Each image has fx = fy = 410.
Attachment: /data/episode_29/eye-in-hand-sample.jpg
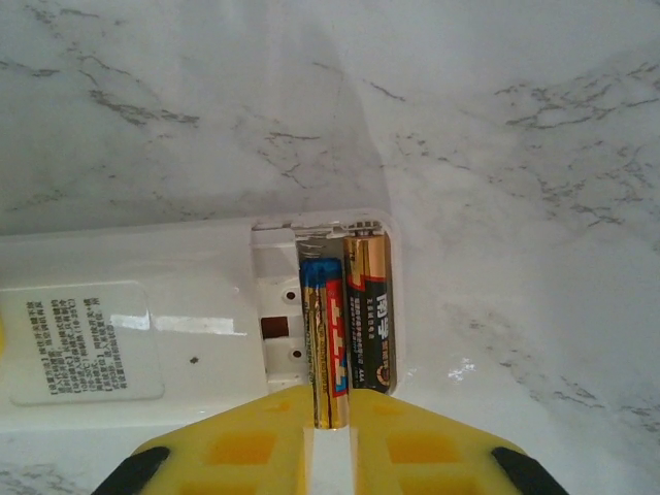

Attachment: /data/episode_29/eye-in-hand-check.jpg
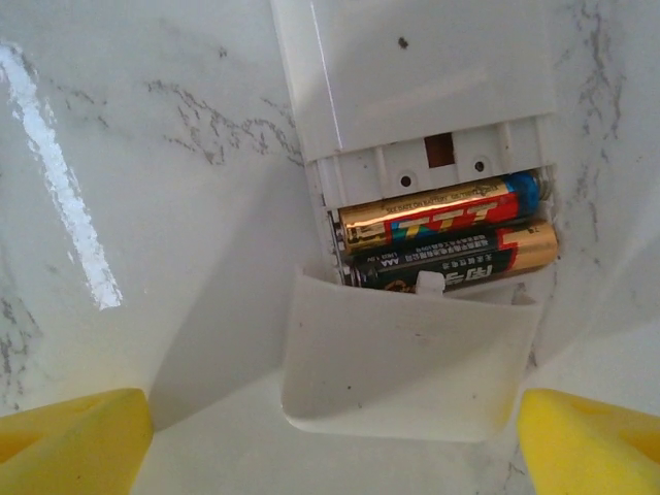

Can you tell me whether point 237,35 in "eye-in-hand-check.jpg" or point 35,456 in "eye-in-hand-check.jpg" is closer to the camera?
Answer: Point 35,456 in "eye-in-hand-check.jpg".
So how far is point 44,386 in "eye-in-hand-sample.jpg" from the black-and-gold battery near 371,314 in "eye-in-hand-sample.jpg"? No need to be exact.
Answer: 0.09 m.
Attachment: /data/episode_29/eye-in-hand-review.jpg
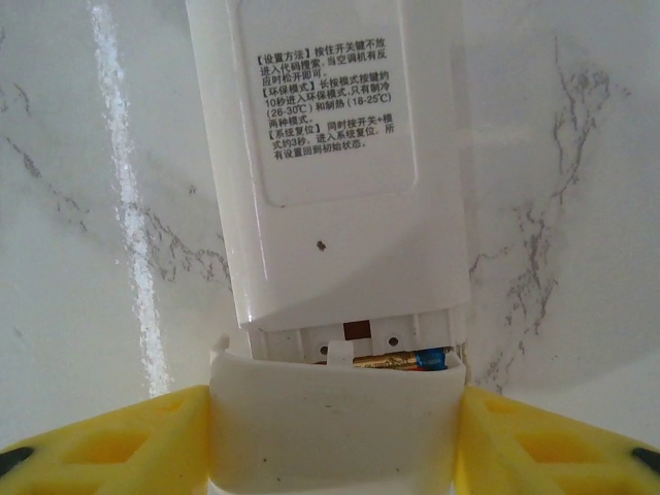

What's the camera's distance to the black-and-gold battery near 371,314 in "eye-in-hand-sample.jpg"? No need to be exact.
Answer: 0.10 m.
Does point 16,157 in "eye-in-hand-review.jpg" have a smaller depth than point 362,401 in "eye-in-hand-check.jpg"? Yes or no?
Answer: No.
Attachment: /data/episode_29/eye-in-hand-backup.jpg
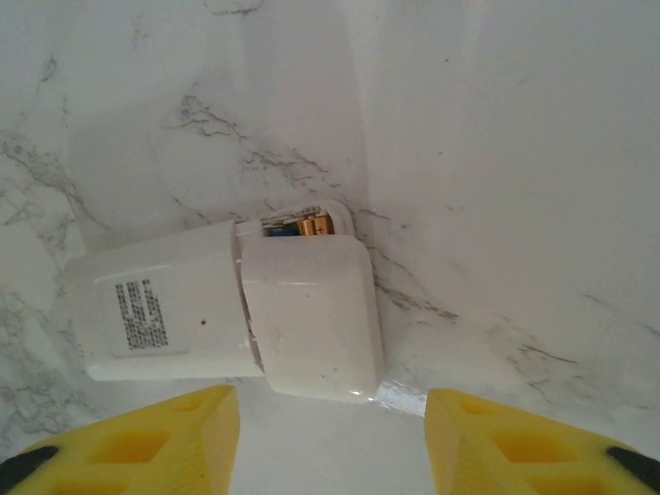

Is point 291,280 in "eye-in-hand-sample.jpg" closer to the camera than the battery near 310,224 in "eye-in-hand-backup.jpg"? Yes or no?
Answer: Yes.
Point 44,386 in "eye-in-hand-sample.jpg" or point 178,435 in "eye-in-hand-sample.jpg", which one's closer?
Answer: Point 178,435 in "eye-in-hand-sample.jpg".
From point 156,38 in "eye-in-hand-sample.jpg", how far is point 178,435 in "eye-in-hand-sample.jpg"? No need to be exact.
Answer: 0.10 m.
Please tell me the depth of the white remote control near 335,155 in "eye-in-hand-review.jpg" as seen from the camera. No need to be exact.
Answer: 0.08 m.
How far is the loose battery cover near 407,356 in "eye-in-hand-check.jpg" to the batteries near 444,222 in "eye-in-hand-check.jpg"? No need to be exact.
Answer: 0.03 m.
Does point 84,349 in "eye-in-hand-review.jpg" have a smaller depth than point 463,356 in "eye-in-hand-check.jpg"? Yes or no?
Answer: No.
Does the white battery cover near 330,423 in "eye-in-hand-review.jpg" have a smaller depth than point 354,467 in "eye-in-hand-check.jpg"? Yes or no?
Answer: Yes.
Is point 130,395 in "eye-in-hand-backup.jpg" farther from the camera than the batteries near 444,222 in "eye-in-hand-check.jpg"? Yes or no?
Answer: Yes.
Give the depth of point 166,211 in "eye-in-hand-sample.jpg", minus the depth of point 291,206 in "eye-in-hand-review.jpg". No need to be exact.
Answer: 0.03 m.
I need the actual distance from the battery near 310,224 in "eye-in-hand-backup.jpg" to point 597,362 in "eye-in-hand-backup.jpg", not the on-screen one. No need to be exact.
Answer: 0.09 m.
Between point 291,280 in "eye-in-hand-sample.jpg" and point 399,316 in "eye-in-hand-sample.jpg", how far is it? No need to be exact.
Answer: 0.03 m.
